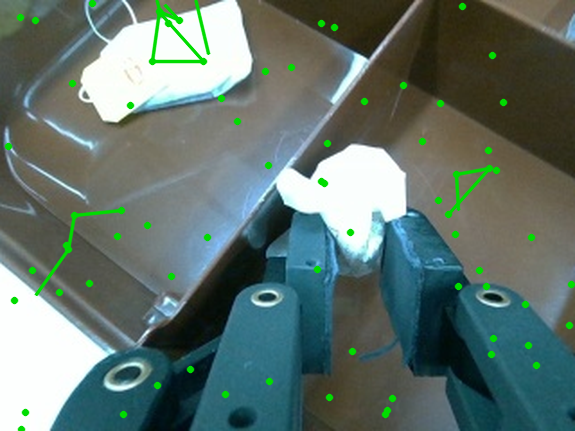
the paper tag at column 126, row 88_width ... 2 centimetres.
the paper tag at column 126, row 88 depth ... 15 centimetres.
